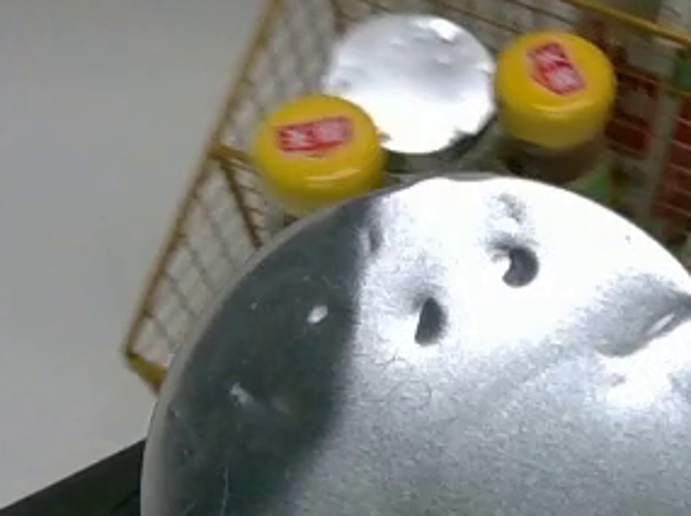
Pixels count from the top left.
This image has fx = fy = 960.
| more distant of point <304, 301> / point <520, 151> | Point <520, 151>. |
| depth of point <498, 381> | 0.08 meters. |
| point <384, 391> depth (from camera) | 0.09 meters. |
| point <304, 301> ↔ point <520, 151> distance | 0.18 meters. |
